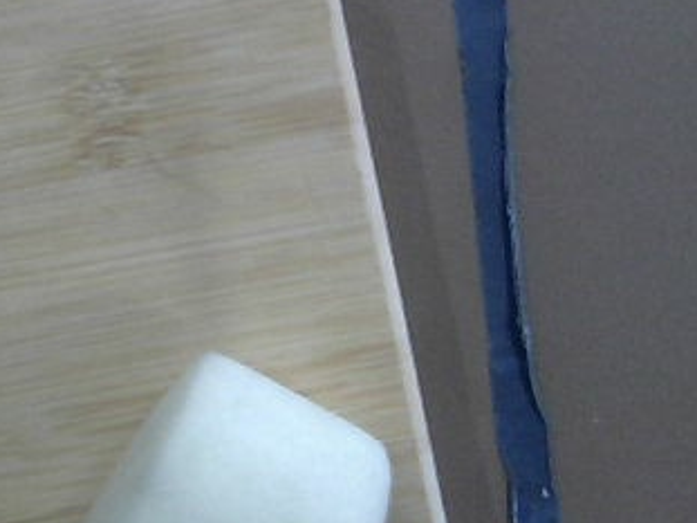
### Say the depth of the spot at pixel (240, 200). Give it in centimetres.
The spot at pixel (240, 200) sits about 17.6 centimetres away.

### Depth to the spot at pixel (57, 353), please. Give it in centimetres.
It's about 17.1 centimetres away.

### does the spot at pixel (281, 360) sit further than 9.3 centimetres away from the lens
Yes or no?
yes

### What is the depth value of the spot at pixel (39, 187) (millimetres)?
Around 172 millimetres.

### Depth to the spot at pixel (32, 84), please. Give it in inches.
6.8 inches.

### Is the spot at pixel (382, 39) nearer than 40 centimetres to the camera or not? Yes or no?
yes

